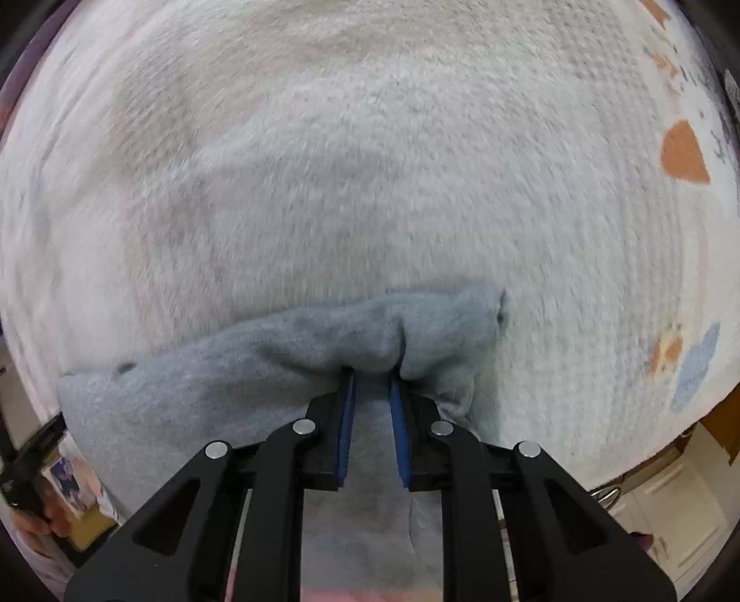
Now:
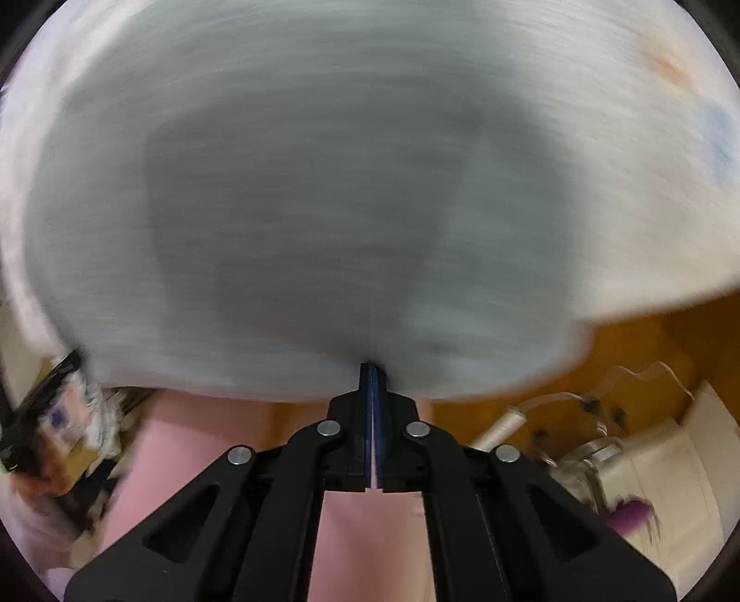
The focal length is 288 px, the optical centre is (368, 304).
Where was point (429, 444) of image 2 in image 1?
on the gripper
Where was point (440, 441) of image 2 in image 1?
on the gripper
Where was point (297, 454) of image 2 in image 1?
on the gripper
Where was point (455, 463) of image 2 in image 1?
on the gripper
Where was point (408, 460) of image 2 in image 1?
on the gripper
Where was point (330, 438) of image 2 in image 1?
on the gripper
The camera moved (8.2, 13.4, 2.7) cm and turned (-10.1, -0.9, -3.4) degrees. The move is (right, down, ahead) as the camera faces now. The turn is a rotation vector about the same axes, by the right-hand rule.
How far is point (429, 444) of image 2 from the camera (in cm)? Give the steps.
Match in image 1: it moves with the camera, so can't triangulate
Estimated depth ≈ 6.7 cm
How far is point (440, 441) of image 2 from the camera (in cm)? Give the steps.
Match in image 1: it moves with the camera, so can't triangulate
Estimated depth ≈ 6.7 cm
